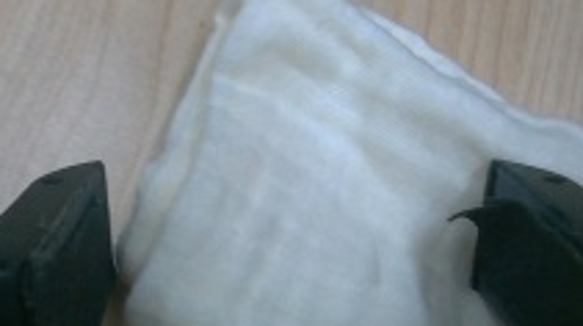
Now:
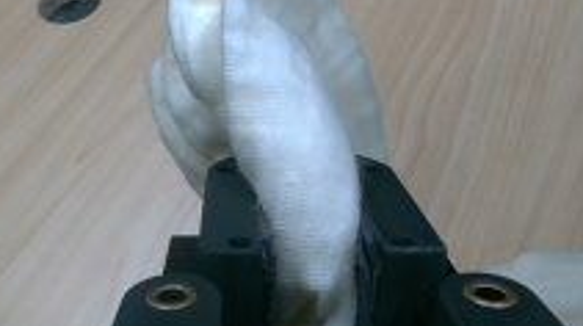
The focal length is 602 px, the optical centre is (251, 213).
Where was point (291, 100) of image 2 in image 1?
moved
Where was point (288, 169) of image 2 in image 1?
moved
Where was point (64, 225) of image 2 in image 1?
out of view
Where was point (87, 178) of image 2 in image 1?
out of view
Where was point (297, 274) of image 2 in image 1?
moved
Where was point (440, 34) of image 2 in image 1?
out of view
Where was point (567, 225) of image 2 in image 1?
out of view
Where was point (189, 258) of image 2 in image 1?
on the gripper
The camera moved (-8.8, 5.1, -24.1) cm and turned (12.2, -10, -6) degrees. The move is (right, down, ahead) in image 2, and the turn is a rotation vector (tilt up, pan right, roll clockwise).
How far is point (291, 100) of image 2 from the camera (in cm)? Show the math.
Match in image 1: it moved, so can't triangulate
Depth ~ 9.3 cm
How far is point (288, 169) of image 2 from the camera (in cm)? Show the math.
Match in image 1: it moved, so can't triangulate
Depth ~ 9.1 cm
